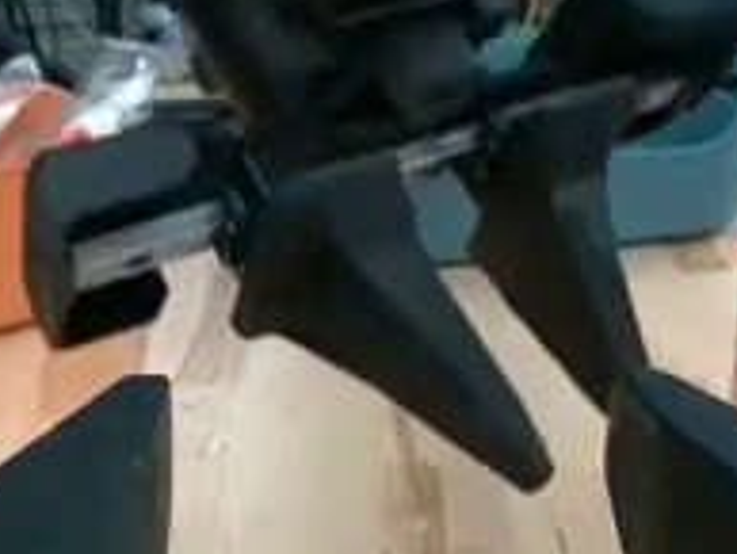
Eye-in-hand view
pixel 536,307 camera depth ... 297 millimetres
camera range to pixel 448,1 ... 280 millimetres
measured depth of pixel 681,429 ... 94 millimetres
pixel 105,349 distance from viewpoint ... 530 millimetres
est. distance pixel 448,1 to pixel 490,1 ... 13 millimetres
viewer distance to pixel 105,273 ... 256 millimetres
